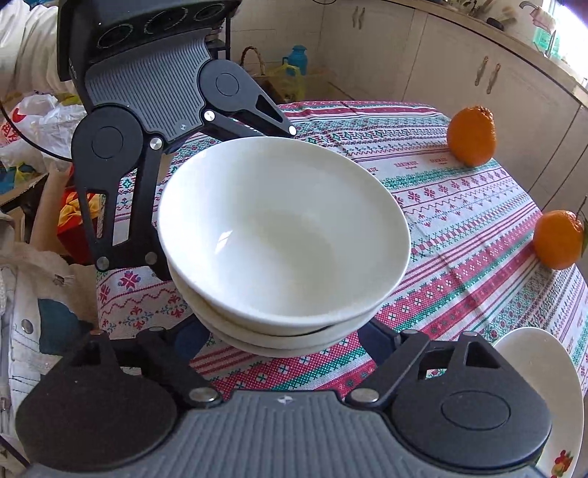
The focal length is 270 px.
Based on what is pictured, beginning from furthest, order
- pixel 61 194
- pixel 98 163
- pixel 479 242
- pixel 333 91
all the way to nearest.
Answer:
pixel 333 91 → pixel 61 194 → pixel 479 242 → pixel 98 163

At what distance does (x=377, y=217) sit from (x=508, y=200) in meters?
0.34

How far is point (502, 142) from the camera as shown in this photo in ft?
2.35

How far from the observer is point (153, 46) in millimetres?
105

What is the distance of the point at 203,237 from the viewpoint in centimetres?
12.4

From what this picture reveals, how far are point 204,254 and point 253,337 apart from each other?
0.05 meters

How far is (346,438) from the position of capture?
0.04 m

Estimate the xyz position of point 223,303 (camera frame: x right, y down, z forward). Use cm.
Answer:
(-1.8, 1.5, 8.0)

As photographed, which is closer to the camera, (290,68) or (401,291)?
(401,291)

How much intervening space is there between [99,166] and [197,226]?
0.06 metres

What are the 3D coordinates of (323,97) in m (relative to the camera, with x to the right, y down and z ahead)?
(0.259, -1.021, 1.590)

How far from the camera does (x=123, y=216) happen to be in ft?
0.72

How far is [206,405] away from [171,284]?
15.2cm

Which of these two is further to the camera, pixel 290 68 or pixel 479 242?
pixel 290 68

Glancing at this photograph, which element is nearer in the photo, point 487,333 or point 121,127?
point 121,127

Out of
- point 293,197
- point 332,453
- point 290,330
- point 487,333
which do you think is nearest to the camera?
point 332,453

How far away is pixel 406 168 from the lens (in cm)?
29.8

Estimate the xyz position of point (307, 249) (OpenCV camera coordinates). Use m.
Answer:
(0.012, -0.002, 0.146)

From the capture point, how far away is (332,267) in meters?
0.14

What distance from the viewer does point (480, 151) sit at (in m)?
0.29

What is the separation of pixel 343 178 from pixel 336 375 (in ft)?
0.40

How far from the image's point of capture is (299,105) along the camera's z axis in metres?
0.36

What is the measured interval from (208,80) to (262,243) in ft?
0.36
